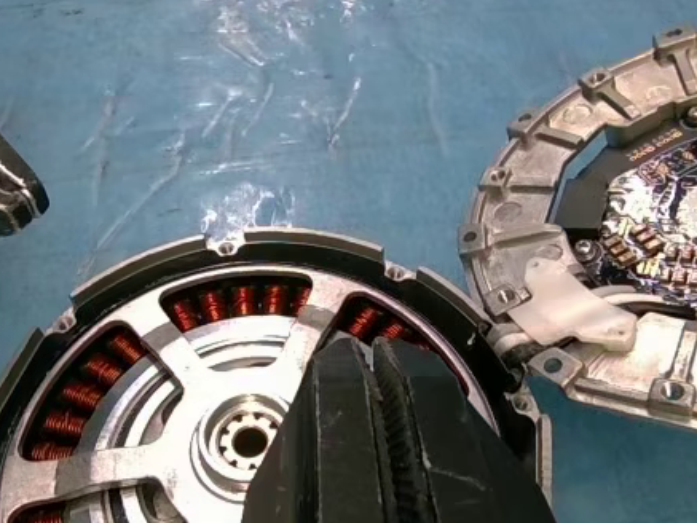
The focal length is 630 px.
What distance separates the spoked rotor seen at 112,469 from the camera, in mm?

99 millimetres

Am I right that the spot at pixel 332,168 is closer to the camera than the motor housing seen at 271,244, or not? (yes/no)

no

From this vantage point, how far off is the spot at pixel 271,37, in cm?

23.0 centimetres

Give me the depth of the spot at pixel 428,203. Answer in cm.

17.4 centimetres

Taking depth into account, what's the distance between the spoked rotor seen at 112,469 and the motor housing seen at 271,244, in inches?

2.1 inches

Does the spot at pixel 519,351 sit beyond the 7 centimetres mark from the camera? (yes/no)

yes

